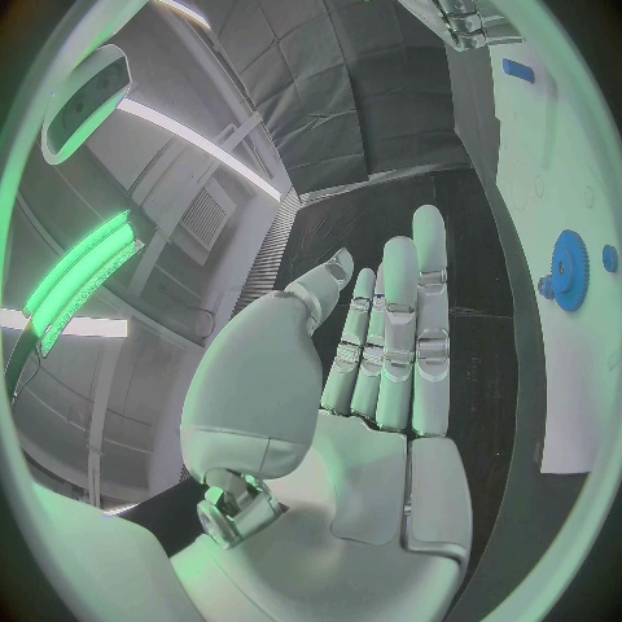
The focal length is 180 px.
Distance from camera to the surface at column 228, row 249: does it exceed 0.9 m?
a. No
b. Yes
b.
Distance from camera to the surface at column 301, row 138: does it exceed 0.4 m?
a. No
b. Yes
b.
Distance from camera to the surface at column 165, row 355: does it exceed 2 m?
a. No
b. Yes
a.
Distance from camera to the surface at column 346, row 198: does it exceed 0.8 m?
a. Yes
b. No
a.
